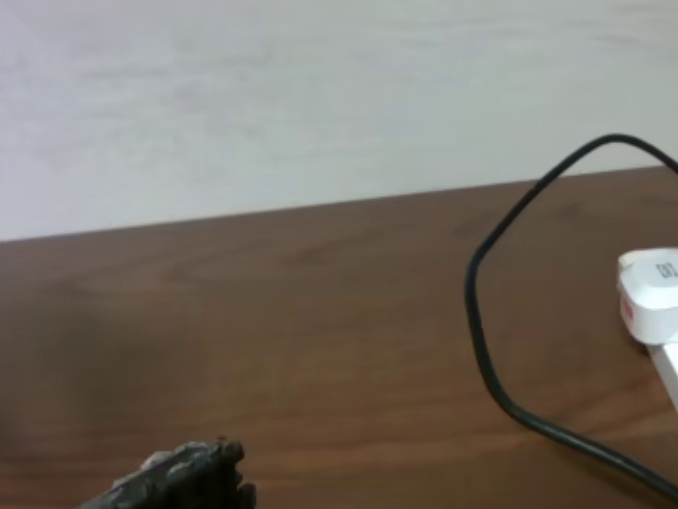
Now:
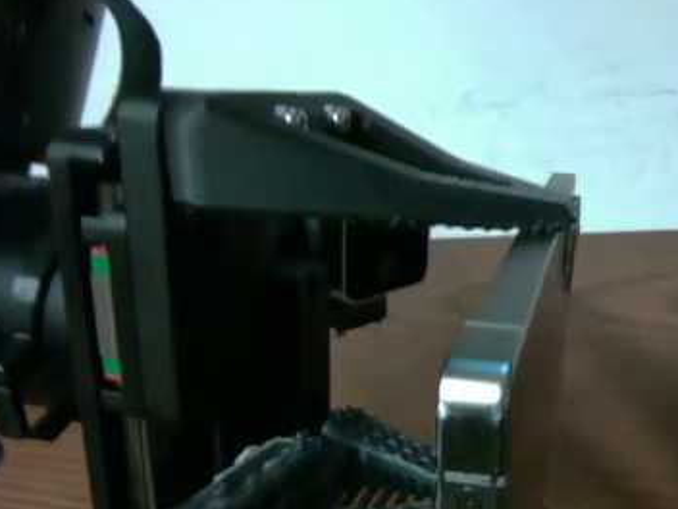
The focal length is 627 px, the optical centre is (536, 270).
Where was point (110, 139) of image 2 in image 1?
moved
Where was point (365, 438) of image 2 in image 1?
moved
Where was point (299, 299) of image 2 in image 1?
moved
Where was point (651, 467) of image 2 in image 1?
[45, 416]
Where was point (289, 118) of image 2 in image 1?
moved
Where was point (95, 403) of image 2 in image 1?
moved
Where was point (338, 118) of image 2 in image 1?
moved
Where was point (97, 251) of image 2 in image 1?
out of view
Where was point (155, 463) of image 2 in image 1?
moved
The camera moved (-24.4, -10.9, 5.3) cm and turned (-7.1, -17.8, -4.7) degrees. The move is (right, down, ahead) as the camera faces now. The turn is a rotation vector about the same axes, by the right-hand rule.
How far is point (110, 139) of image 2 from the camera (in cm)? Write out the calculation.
Match in image 1: it moved, so can't triangulate
Estimated depth ~ 11.2 cm
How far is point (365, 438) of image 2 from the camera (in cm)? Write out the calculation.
Match in image 1: it moved, so can't triangulate
Estimated depth ~ 19.0 cm
